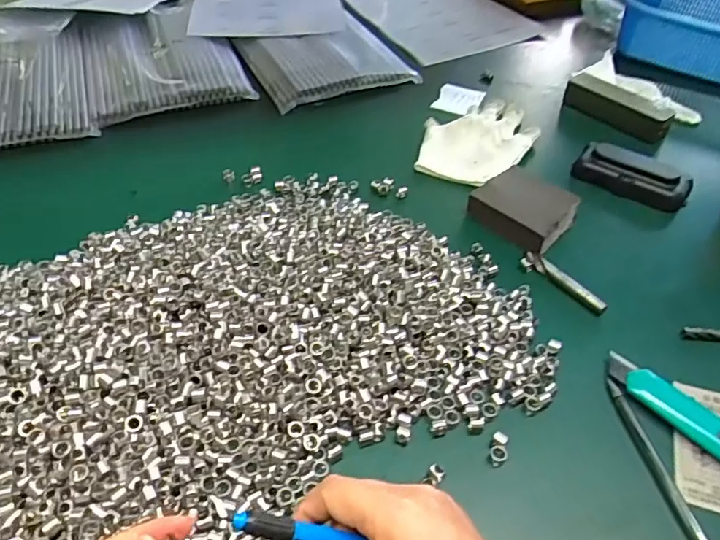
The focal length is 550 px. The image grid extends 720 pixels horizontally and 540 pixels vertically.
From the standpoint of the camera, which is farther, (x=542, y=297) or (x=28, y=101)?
(x=28, y=101)

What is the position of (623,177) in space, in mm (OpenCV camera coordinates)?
(263, -92, 553)

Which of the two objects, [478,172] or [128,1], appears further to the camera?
[128,1]

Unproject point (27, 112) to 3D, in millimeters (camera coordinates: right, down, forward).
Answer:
(-372, -177, 621)

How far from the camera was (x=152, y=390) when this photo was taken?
35.9 centimetres

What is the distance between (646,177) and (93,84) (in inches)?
24.61

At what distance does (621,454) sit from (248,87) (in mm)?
558

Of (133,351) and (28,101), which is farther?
(28,101)

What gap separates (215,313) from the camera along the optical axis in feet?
1.32

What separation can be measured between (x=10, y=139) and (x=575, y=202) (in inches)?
23.05

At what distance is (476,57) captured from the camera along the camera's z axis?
0.76 metres

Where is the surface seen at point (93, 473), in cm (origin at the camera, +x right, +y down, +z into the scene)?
(-15.9, 12.1, 33.0)

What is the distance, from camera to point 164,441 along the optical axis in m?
0.34

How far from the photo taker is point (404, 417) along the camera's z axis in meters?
0.37

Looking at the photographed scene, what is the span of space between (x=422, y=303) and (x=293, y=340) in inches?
4.08

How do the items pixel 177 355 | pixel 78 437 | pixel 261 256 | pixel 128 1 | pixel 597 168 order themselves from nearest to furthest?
pixel 78 437 → pixel 177 355 → pixel 261 256 → pixel 597 168 → pixel 128 1

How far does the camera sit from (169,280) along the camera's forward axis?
42.6 centimetres

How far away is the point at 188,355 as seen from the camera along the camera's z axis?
0.39 m

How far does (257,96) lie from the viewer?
675mm

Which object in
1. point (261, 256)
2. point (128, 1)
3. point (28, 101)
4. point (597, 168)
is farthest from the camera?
point (128, 1)

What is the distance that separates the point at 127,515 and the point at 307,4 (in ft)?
2.42

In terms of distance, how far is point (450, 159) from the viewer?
587 mm

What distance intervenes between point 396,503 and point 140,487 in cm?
16.4
